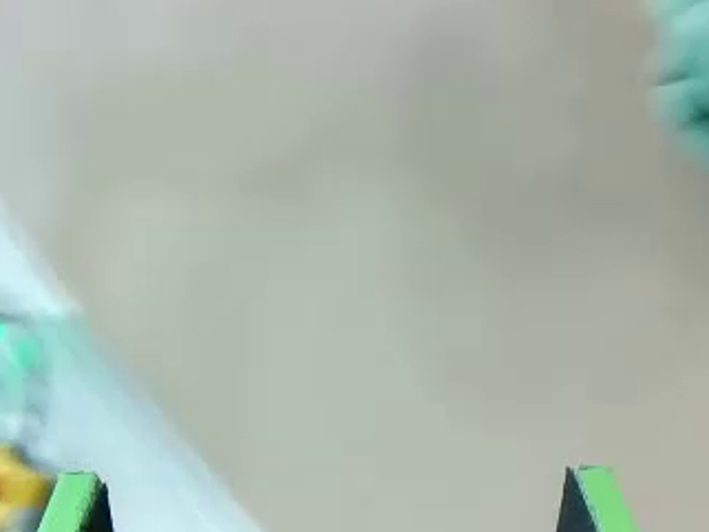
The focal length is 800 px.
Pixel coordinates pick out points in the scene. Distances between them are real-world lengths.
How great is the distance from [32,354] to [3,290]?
118 mm

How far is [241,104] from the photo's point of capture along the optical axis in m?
0.637

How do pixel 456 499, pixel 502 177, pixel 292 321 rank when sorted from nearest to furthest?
1. pixel 456 499
2. pixel 502 177
3. pixel 292 321

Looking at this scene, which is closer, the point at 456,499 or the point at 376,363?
the point at 456,499

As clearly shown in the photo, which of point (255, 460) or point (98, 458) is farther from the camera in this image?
point (98, 458)

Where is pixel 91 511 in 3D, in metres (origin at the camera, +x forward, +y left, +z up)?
(0.118, 0.041, -0.039)

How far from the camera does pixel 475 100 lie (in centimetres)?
53.0

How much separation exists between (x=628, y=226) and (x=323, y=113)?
9.75 inches

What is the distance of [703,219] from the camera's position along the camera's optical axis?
431mm

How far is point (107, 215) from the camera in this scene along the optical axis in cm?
68.4

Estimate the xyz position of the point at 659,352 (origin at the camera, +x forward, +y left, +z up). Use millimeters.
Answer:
(423, -170, -47)

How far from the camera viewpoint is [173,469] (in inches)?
29.03

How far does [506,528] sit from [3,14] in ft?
2.774

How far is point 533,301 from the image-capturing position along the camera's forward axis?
18.50 inches

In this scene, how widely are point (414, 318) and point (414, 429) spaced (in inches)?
2.76

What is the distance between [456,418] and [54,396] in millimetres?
553

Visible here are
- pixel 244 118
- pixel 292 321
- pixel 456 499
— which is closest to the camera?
pixel 456 499

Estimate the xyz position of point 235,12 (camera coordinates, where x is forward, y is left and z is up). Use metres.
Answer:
(0.677, 0.103, 0.224)

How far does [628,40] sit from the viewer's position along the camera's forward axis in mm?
486

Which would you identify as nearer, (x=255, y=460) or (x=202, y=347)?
(x=255, y=460)

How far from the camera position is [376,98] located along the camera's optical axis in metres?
0.571

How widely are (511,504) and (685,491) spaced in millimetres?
101

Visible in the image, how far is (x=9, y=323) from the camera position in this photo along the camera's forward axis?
0.925 meters
